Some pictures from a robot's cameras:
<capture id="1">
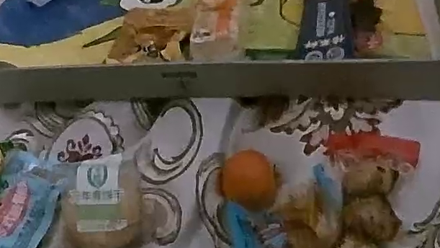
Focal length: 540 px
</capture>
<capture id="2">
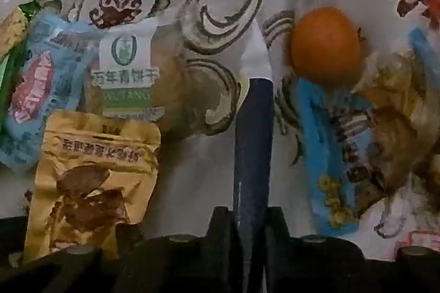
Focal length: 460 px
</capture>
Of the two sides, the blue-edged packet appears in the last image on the right.
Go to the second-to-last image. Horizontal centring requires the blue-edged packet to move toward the right.
